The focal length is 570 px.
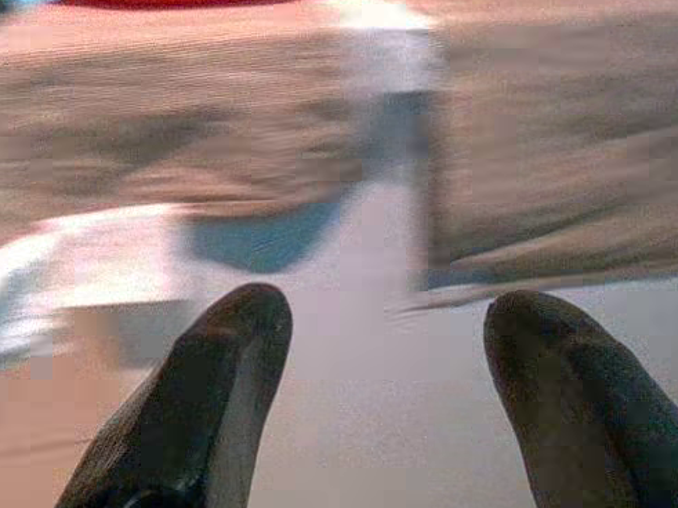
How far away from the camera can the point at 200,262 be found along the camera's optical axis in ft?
1.074

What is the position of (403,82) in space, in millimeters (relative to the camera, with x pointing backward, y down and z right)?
(-283, -88, 33)

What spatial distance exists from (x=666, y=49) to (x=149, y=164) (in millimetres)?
288

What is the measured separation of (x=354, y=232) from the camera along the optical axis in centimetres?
34.4

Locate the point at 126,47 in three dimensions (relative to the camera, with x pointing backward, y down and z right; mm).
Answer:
(-253, -94, -97)

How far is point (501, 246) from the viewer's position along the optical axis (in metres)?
0.351

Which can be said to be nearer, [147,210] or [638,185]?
[147,210]

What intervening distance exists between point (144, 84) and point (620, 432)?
253 millimetres

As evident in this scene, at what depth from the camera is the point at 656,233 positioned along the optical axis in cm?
37.9

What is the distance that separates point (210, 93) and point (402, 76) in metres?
0.096

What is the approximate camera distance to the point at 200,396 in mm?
66

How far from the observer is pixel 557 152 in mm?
323

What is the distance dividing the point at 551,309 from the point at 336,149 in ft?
0.755

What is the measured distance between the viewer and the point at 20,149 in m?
0.263

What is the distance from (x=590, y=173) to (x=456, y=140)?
96 millimetres

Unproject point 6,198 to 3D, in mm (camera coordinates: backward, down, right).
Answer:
(-272, -27, -164)

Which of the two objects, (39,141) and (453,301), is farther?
(453,301)

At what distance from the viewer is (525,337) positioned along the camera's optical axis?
8.8 centimetres

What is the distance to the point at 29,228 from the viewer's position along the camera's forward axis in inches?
11.07

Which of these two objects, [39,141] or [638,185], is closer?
[39,141]

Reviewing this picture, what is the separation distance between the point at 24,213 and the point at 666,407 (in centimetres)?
29.3
